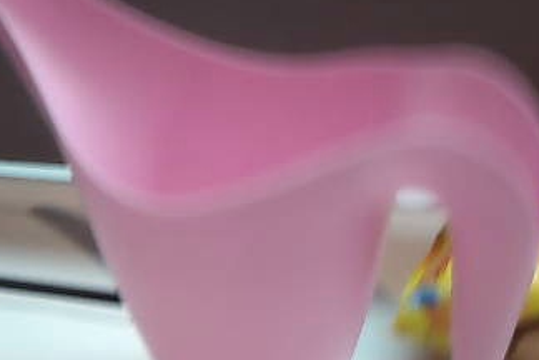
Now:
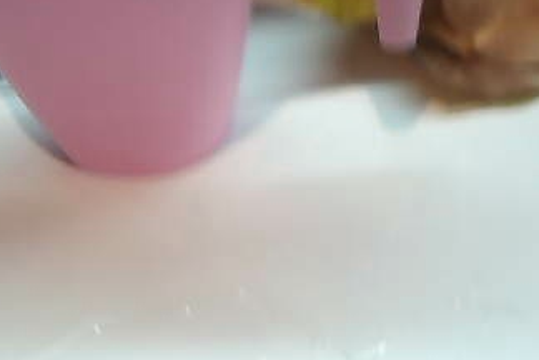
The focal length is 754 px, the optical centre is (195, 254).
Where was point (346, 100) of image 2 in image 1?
out of view
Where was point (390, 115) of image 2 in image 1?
out of view
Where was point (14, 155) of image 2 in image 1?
out of view
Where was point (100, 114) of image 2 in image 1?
out of view
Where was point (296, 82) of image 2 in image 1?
out of view
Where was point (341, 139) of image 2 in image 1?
out of view
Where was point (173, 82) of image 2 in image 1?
out of view
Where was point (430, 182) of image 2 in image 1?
out of view
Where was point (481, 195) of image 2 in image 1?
out of view
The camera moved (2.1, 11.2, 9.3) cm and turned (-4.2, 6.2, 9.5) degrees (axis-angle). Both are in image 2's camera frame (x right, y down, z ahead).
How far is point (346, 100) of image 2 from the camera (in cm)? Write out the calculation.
Same point in image 1: out of view, so can't triangulate
Depth: about 35.7 cm
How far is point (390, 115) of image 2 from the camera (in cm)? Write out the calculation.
Same point in image 1: out of view, so can't triangulate
Depth: about 34.3 cm
